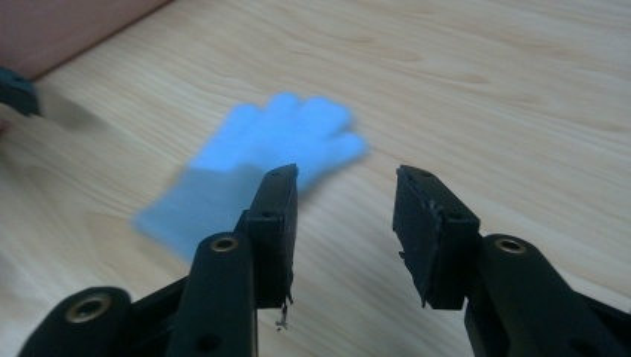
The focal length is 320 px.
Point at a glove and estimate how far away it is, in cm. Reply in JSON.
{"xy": [276, 149], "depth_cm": 18.3}
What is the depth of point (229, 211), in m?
0.159
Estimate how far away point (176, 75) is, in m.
0.243
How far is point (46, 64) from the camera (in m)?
0.244
